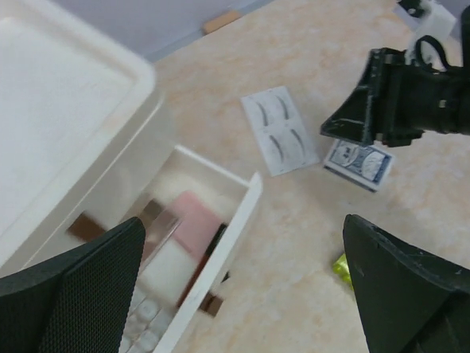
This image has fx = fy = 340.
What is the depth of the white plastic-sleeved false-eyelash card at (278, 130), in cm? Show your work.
True span: about 8.0 cm
Edges: (257, 139), (302, 121)
Span in the image = sqrt((302 - 257)^2 + (139 - 121)^2) = 48 px
Distance = focal length * true span / span in the image = 340 * 8.0 / 48 = 56.7 cm
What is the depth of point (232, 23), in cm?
64.7
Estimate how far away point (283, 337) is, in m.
0.432
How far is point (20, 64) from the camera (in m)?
0.295
